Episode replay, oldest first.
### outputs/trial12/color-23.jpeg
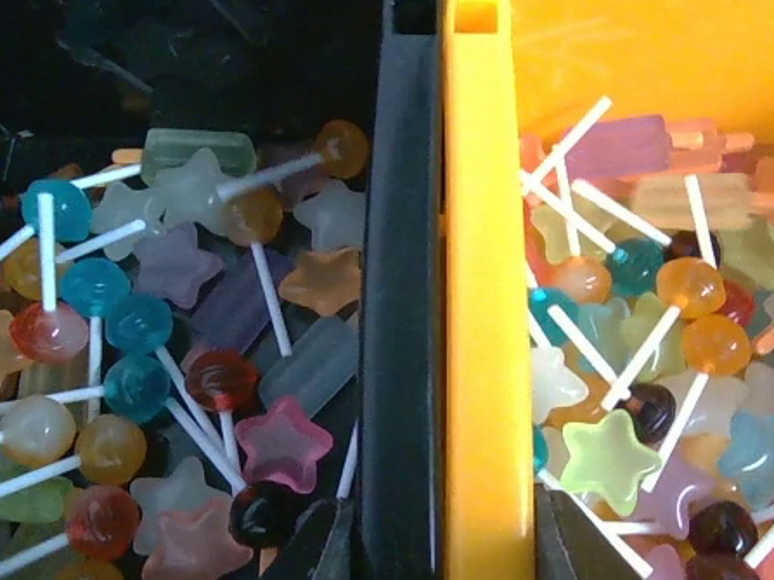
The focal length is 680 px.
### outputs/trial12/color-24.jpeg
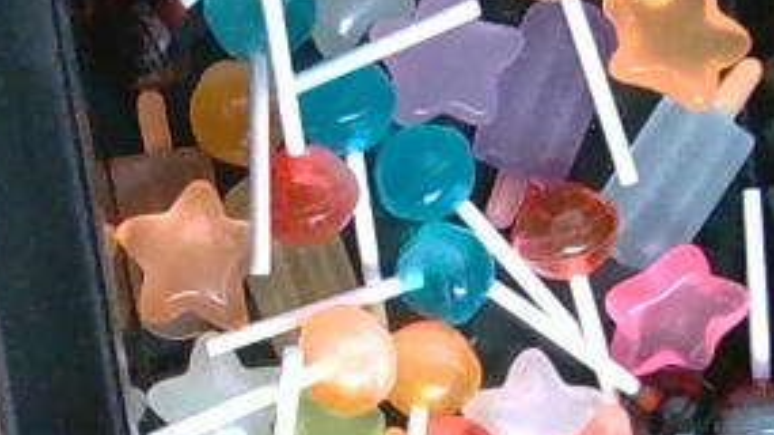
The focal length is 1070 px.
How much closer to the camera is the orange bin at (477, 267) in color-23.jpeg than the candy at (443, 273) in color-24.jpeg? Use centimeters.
6.3
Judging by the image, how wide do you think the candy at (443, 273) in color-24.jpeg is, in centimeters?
1.4
